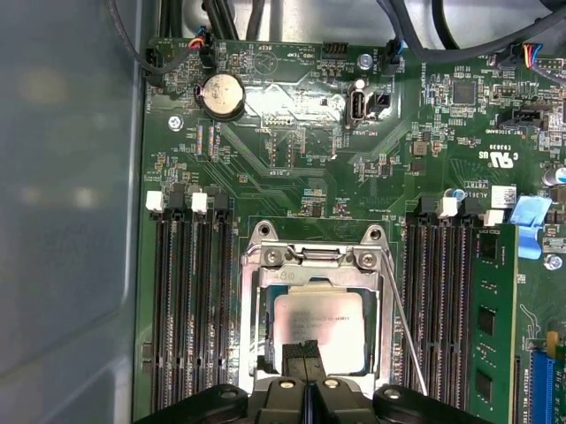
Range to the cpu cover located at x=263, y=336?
Roughly 17.2 cm.
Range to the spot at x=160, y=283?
Roughly 17.0 cm.
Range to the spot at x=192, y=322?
Roughly 17.2 cm.
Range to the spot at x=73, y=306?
Roughly 12.5 cm.
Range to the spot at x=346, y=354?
Roughly 16.7 cm.
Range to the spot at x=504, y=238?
Roughly 15.1 cm.
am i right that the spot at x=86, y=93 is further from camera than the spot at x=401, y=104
No
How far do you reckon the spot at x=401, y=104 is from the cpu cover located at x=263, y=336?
Estimated: 13.5 cm.
